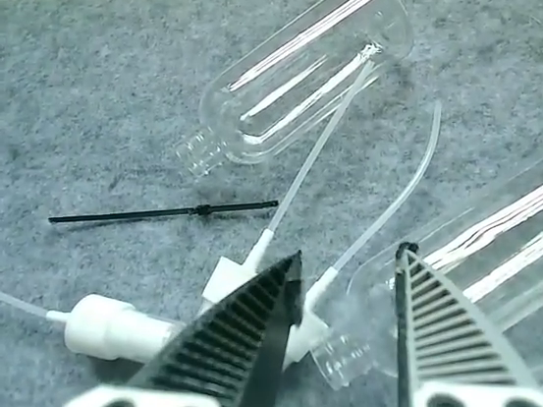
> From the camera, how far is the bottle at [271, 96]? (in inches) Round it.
about 9 inches
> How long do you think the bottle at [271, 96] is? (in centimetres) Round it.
about 14 centimetres
